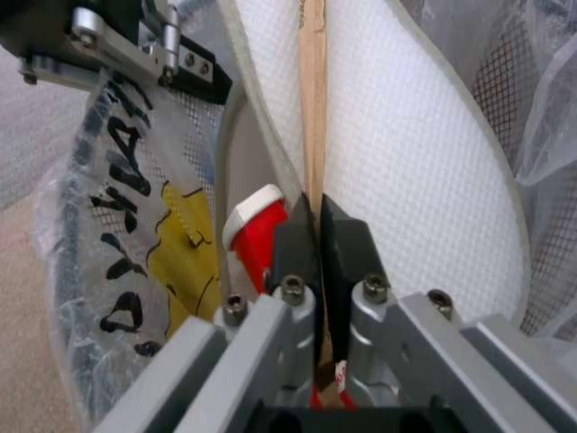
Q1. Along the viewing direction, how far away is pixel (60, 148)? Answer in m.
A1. Roughly 0.963 m.

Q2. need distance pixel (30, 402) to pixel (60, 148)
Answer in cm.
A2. Roughly 71.0 cm.

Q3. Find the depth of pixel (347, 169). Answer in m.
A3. Roughly 0.153 m.

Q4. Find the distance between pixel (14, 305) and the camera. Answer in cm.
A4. Roughly 59.7 cm.

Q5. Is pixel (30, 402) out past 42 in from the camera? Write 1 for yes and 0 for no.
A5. 0

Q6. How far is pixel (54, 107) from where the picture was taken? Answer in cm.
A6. Roughly 115.0 cm.

